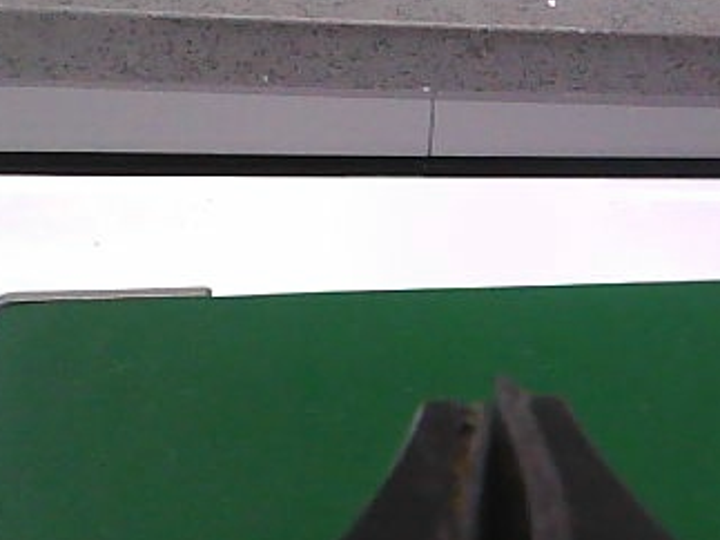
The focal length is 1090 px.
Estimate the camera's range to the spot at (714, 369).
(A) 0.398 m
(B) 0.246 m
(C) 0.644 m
A
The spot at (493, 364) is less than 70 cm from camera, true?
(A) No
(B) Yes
B
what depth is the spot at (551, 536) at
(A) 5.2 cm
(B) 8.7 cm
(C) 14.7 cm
B
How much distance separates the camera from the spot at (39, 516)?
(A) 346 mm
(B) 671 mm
A
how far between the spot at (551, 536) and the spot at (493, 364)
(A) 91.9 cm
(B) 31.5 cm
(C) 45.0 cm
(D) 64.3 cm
B
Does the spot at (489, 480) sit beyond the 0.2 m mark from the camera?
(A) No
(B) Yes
A
